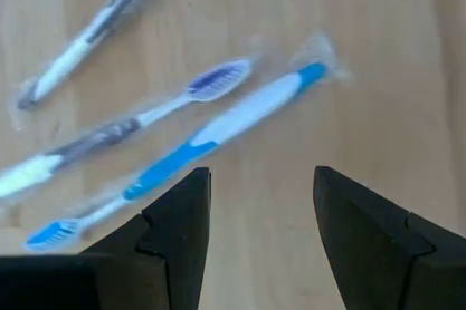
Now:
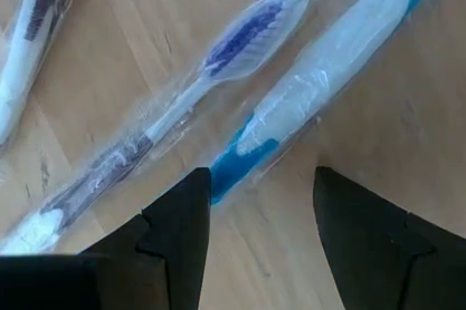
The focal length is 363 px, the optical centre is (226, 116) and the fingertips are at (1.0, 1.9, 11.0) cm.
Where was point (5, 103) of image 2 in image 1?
[55, 75]
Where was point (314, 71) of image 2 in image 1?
[244, 109]
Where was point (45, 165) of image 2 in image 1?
[58, 125]
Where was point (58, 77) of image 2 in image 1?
[91, 72]
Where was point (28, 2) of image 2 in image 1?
[97, 23]
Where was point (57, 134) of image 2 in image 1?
[76, 106]
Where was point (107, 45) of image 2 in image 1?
[132, 61]
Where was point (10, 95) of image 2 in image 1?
[60, 72]
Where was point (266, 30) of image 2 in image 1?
[225, 78]
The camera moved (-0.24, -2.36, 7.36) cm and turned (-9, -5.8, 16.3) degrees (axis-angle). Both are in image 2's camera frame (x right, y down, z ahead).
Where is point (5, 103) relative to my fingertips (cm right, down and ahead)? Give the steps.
Match in image 1: (55, 75)
Lens distortion: small
Corrected for the turn = (55, 75) rotated by (9, 5.8, -16.3) degrees = (82, 64)
Shift in x = 82 − 5 = 77 px
Pixels from centre = 82 − 226 = -144 px
Depth = (focal length × move right − pixels from centre × move ahead) / shift = (363 × (-0.24) − (-144) × 7.36) / 77 = (-87.12 − (-1059.84)) / 77 = 972.72 / 77 = 12.6 cm
Right of the camera = (x − centre x) × depth / focal length = (5 − 226) × 12.6 / 363 = -7.7 cm
Down from the camera = (y − centre y) × depth / focal length = (103 − 116) × 12.6 / 363 = -0.5 cm
From the fingertips = (right, down, depth) − fingertips = (-7.7, -0.5, 12.6) − (1.0, 1.9, 11.0) = (-8.7, -2.4, 1.6) cm
Is that point where the fingertips would close? no
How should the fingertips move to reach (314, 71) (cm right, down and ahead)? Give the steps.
Match in image 1: (244, 109)
Lens distortion: small
Corrected for the turn = (244, 109) rotated by (9, 5.8, -16.3) degrees = (270, 41)
Shift in x = 270 − 314 = -44 px
Pixels from centre = 270 − 226 = 44 px
Depth = (focal length × move right − pixels from centre × move ahead) / shift = (363 × (-0.24) − 44 × 7.36) / (-44) = (-87.12 − 323.84) / (-44) = -410.96 / (-44) = 9.3 cm
Right of the camera = (x − centre x) × depth / focal length = (314 − 226) × 9.3 / 363 = 2.3 cm
Down from the camera = (y − centre y) × depth / focal length = (71 − 116) × 9.3 / 363 = -1.2 cm
From the fingertips = (right, down, depth) − fingertips = (2.3, -1.2, 9.3) − (1.0, 1.9, 11.0) = (1.3, -3.1, -1.7) cm
Is that point where the fingertips would close? no
